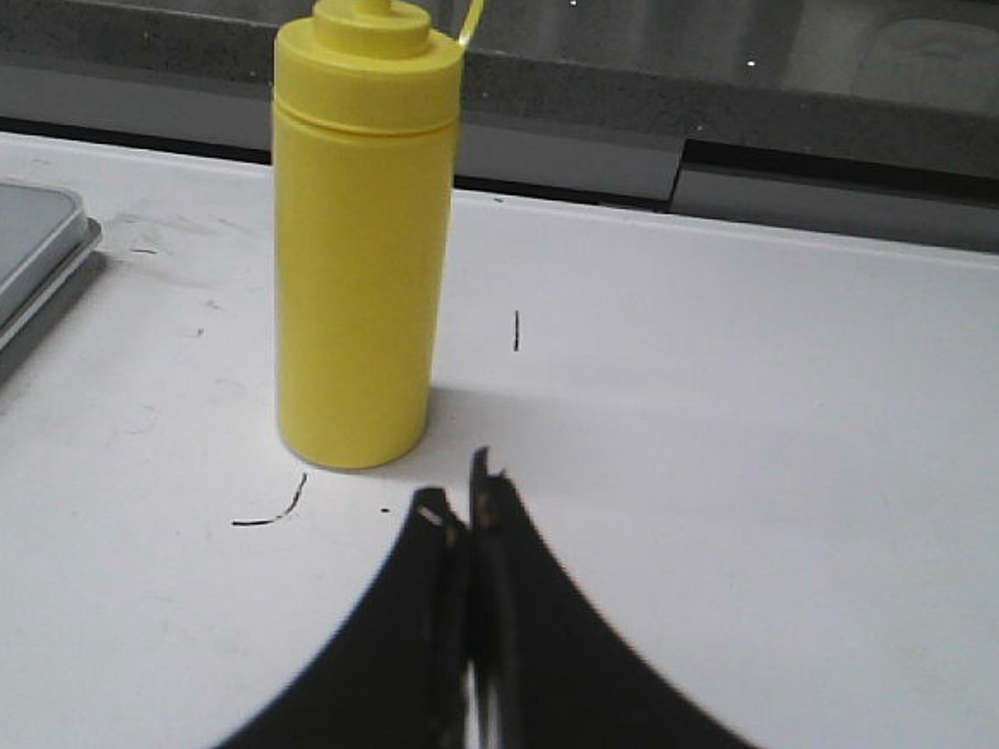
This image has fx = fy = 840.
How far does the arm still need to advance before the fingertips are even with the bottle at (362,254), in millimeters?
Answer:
174 millimeters ahead.
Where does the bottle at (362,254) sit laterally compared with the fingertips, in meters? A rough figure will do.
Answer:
From here, 0.03 meters left.
